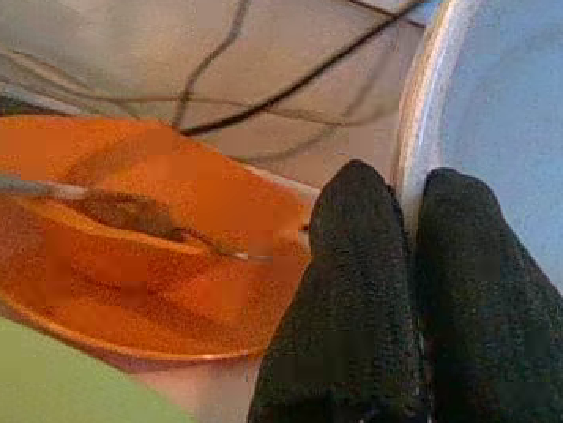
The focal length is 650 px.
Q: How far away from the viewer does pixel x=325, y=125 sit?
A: 21.4in
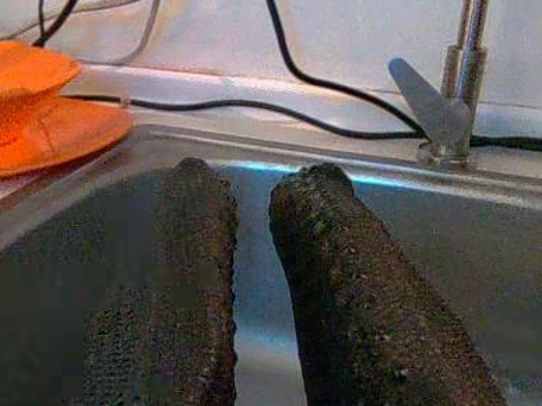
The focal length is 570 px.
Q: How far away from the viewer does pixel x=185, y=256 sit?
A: 2.8in
